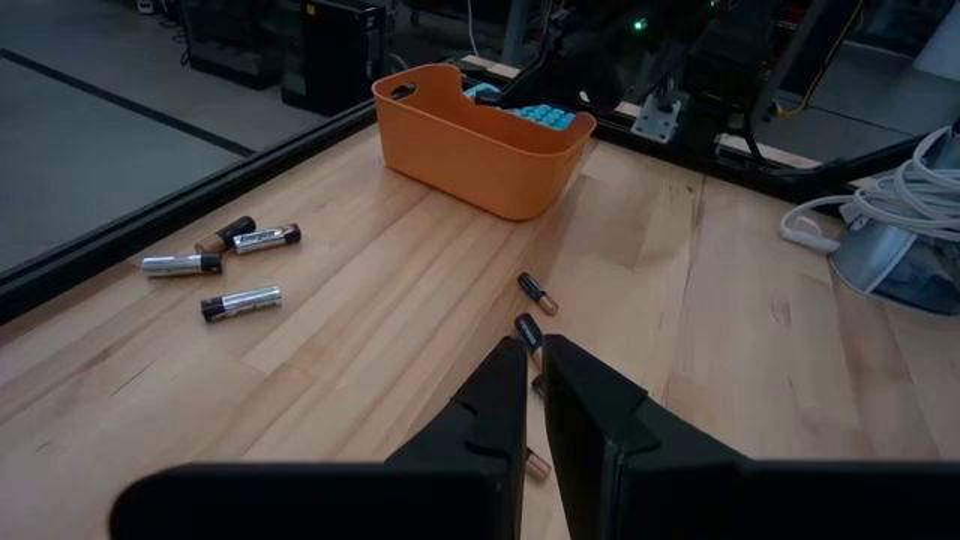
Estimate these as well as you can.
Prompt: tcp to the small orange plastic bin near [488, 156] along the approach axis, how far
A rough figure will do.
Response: Roughly 342 mm.

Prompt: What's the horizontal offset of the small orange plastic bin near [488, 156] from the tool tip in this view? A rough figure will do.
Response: 7 mm left, roughly.

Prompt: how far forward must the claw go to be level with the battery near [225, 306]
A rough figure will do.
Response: I'd say 194 mm.

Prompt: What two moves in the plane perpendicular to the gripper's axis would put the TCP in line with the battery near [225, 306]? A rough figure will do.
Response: Go 180 mm left and 73 mm down.

